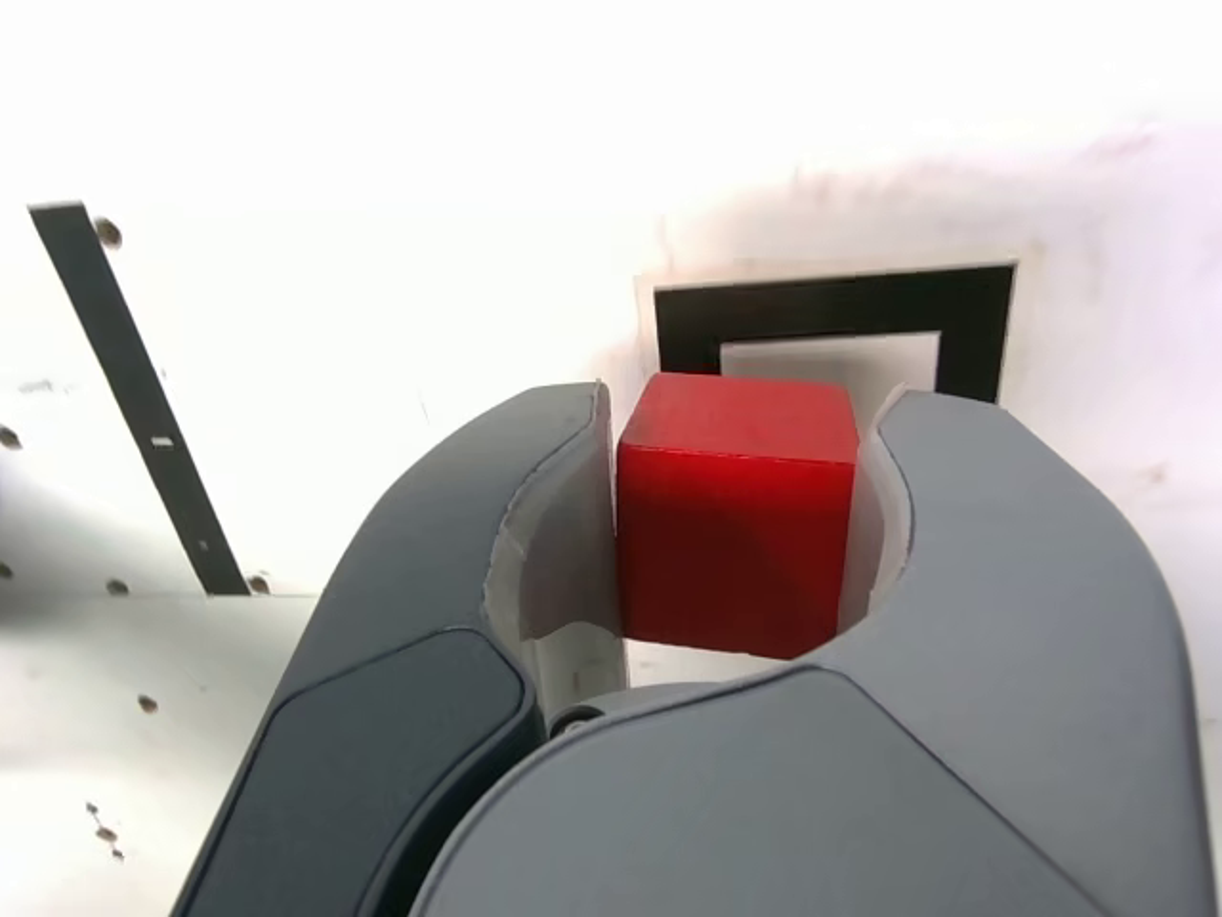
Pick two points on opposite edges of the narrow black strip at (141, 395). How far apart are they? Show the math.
Actual size ≈ 14.8 cm
Edge pixels: (54, 205), (233, 593)
Apparent size = √((233 - 54)² + (593 - 205)²) = 427 px
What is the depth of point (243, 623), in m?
0.301
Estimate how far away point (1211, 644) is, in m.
0.244
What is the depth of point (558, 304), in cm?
22.0
